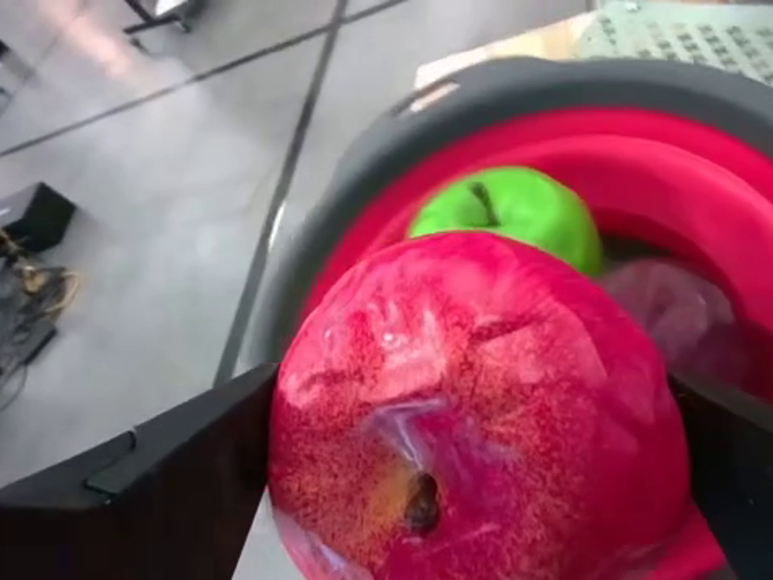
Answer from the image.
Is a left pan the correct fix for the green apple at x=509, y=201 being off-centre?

no

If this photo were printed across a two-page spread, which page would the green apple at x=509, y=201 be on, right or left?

right

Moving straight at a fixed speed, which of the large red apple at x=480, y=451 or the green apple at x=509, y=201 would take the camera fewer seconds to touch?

the large red apple

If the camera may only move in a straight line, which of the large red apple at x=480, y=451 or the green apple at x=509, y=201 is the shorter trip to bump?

the large red apple

